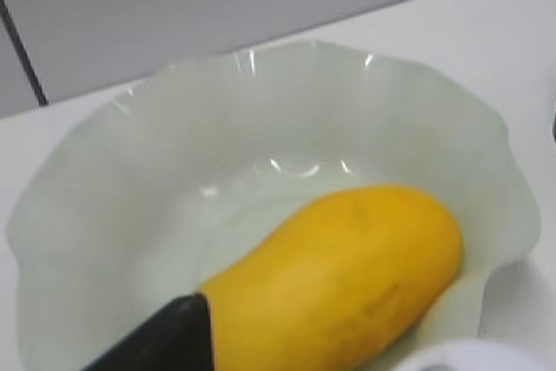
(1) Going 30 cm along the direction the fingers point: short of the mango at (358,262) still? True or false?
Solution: false
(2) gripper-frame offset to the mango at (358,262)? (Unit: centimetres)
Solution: 1.0 cm to the left / 5.3 cm down / 12.1 cm forward
